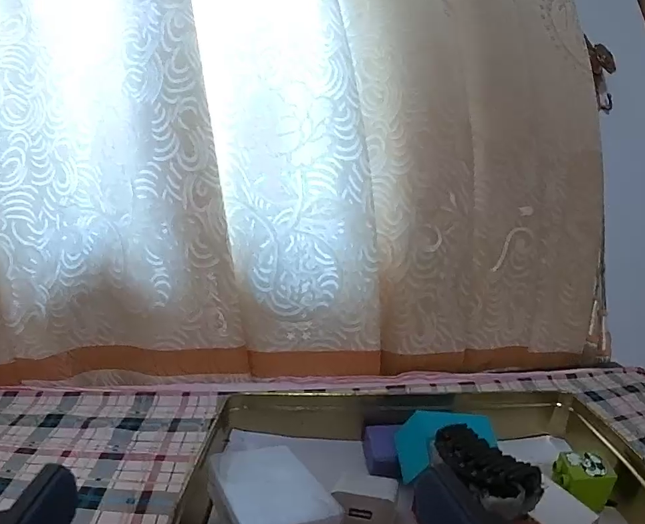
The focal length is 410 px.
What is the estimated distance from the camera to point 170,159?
35.6 centimetres

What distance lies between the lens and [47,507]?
0.063 m

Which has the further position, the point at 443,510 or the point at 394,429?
the point at 394,429

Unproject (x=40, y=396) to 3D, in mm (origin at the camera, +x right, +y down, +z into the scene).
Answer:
(-301, 134, 344)

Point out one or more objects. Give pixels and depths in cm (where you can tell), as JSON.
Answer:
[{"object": "white charger", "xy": [367, 502], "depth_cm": 18.2}, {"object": "teal box", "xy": [424, 442], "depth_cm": 22.8}, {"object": "clear plastic box", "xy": [273, 506]}, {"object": "green cube", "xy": [584, 479], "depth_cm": 19.3}]

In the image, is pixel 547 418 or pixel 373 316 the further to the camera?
pixel 373 316

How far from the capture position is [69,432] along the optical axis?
0.287 metres

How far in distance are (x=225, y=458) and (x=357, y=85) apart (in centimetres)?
35.7

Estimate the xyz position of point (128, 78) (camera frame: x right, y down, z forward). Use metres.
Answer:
(-0.179, -0.195, 0.349)

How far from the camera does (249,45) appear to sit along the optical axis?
1.170ft

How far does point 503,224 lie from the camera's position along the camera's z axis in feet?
1.400

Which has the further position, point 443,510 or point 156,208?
point 156,208

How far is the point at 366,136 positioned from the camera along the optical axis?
15.70 inches

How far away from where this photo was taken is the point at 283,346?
1.386 feet

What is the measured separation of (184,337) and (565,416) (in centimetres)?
37.7

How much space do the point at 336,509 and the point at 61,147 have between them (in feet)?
1.424

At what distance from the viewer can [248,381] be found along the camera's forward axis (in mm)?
411

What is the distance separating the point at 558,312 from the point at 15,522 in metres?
0.556
